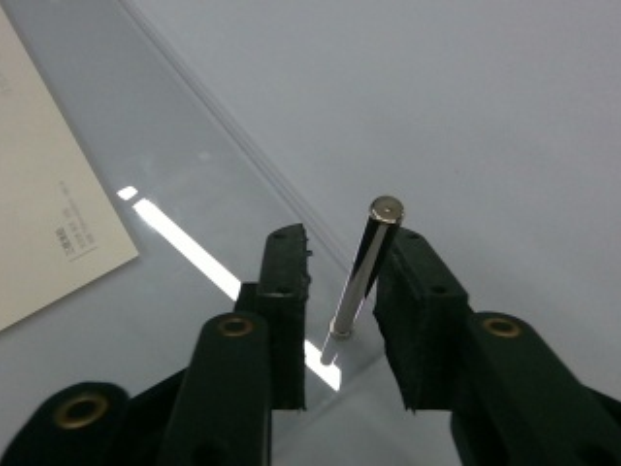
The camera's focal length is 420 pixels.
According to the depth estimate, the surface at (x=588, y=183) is 162 mm from the camera.
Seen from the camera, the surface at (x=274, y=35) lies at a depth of 192 mm.
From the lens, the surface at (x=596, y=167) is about 166 mm away.
